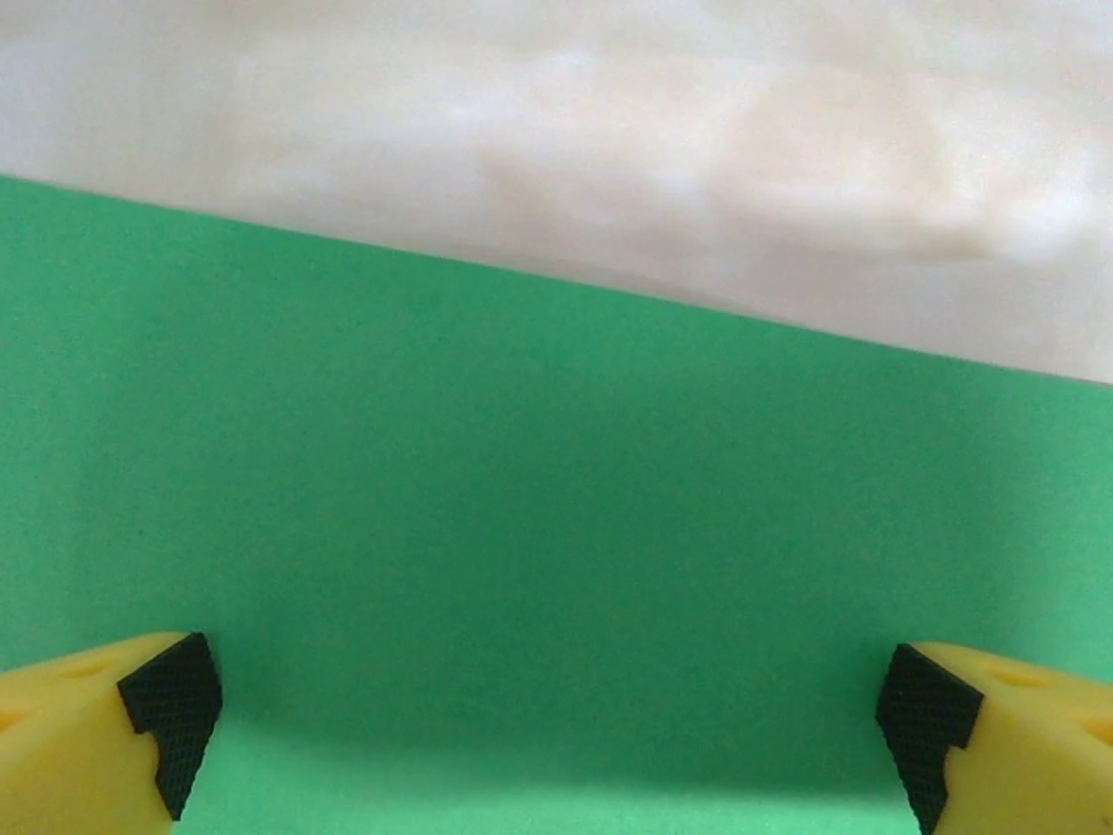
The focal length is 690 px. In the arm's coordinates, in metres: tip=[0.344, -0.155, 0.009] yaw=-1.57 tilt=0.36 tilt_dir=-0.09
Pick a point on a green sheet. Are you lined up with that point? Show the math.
Green sheet: pixel (534, 555)
Going straight down, the gripper lands at: (551, 673)
Offset right in the image ≈ -0.002 m
Offset up in the image ≈ 0.017 m
Image right, in the arm's axes = (cos(yaw), sin(yaw)) = (cos(-1.57), sin(-1.57)) = (0.001, -1.000)
Image up, in the arm's axes = (-sin(yaw), cos(yaw)) = (1.000, 0.001)
Move = offset right × image right + offset up × image up = -0.002 × (0.001, -1.000) + 0.017 × (1.000, 0.001) = (0.017, 0.002) m
New position = tip + move = (0.344, -0.155) + (0.017, 0.002) = (0.361, -0.153) m
Distance to move = √(0.017² + 0.002²) = 0.017 m
Lined up (within 0.02 m)? 0.017 < 0.02, so yes
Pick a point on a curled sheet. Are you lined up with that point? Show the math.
Curled sheet: pixel (872, 169)
Going straight down, the gripper lands at: (551, 673)
Offset right in the image ≈ 0.040 m
Offset up in the image ≈ 0.067 m
Image right, in the arm's axes = (cos(yaw), sin(yaw)) = (cos(-1.57), sin(-1.57)) = (0.001, -1.000)
Image up, in the arm's axes = (-sin(yaw), cos(yaw)) = (1.000, 0.001)
Move = offset right × image right + offset up × image up = 0.040 × (0.001, -1.000) + 0.067 × (1.000, 0.001) = (0.067, -0.040) m
New position = tip + move = (0.344, -0.155) + (0.067, -0.040) = (0.411, -0.195) m
Distance to move = √(0.067² + (-0.040)²) = 0.078 m
Lined up (within 0.02 m)? 0.078 ≥ 0.02, so no
